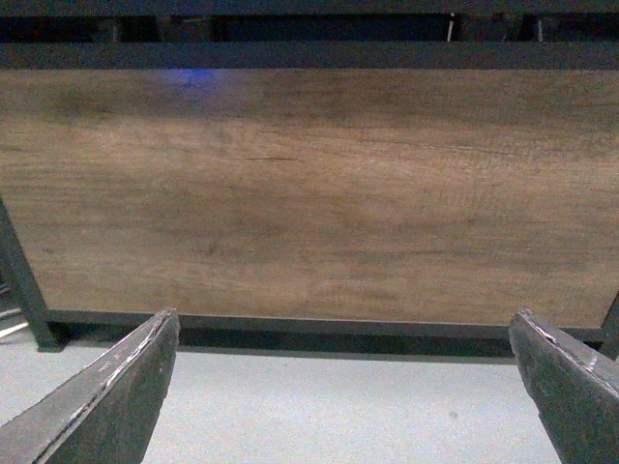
The distance from the camera to the panel located at x=309, y=193 comes out to 0.550 meters.
The spot at pixel x=334, y=110 appears at a camera distance of 0.485 meters.
The estimated depth of the spot at pixel x=478, y=173 from the camera is 0.520 meters.
From the lens, the spot at pixel x=134, y=186 is about 0.556 meters away.
From the lens, the spot at pixel x=547, y=345 is about 0.085 meters away.
Measured from the camera, the farther of the spot at pixel x=360, y=224 and the spot at pixel x=323, y=301 is the spot at pixel x=323, y=301.
